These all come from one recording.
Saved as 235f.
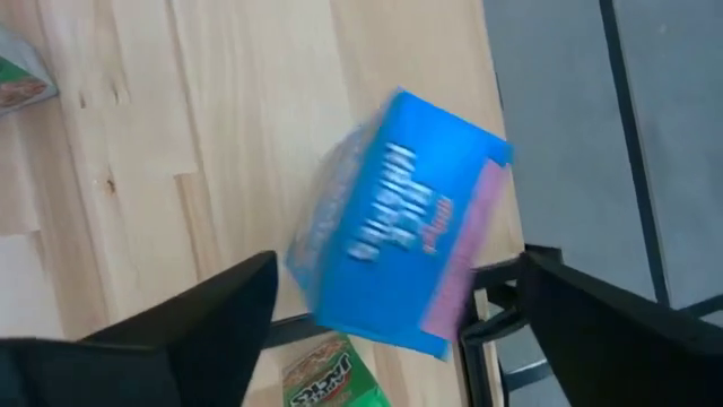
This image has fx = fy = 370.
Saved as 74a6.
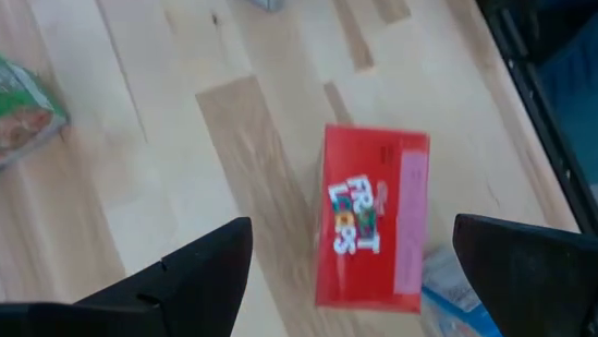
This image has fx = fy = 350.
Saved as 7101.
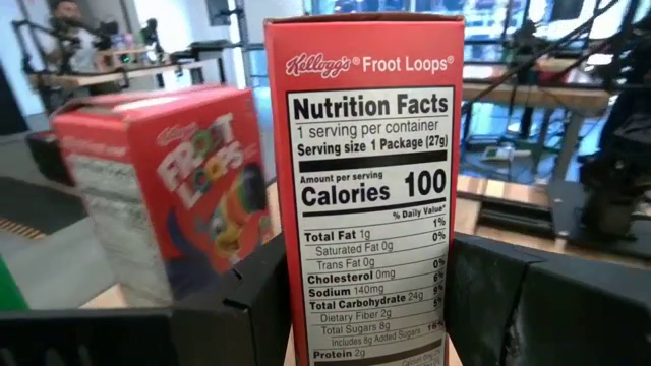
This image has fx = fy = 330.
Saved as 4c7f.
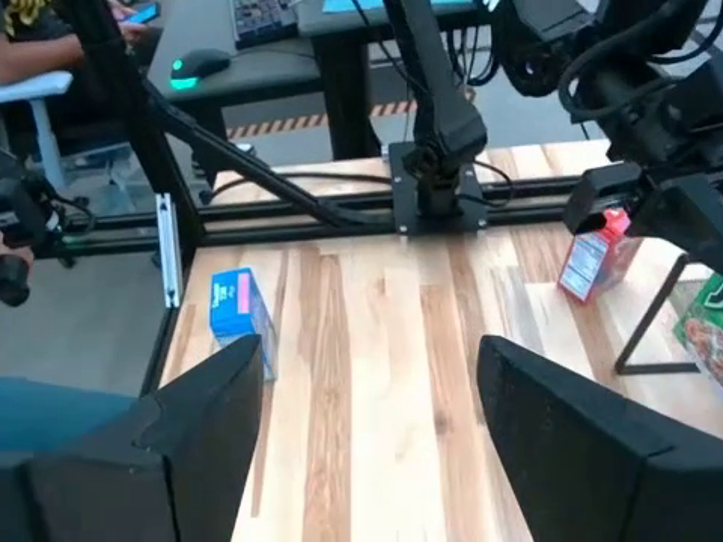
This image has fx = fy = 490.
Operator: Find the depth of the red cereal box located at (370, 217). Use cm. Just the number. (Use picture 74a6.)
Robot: 13.6
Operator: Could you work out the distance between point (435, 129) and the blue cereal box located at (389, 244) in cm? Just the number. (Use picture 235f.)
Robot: 3.5
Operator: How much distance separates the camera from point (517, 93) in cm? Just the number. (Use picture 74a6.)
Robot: 27.2
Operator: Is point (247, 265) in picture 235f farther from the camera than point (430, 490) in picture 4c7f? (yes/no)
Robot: No.
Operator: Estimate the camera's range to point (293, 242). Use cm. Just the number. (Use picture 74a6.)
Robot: 25.6
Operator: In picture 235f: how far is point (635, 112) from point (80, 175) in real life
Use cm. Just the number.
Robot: 183.6
